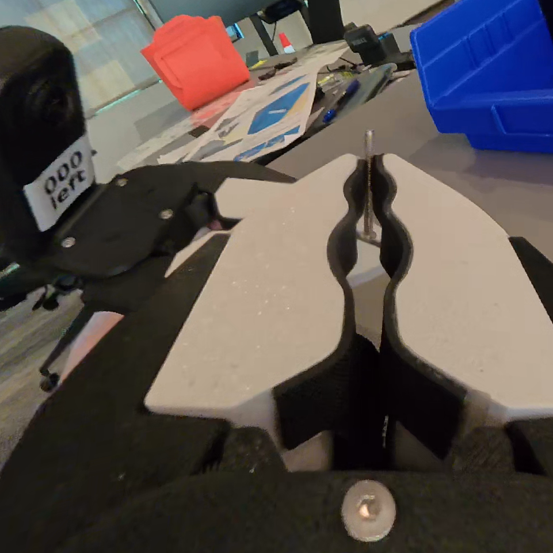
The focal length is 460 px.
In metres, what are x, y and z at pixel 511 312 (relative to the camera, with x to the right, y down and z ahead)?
(0.040, 0.006, 0.075)

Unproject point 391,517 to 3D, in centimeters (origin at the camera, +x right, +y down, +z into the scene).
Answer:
(1.3, 2.5, 5.4)

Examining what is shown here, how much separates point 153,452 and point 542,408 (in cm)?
5.2

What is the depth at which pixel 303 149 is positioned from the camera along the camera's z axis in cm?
55.6

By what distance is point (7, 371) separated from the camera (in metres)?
2.628

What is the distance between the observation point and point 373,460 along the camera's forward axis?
0.191m

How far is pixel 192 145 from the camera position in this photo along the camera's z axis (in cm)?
116.2

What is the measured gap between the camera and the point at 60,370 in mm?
2302

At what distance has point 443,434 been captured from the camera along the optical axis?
0.237 feet

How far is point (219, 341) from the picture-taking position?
0.261 feet

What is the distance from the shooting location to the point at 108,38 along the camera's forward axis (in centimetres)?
448.8

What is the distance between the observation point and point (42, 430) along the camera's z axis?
0.240 ft

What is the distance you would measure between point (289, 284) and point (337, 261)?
0.014m

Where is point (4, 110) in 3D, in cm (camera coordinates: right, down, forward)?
(-9.0, -5.9, 17.1)
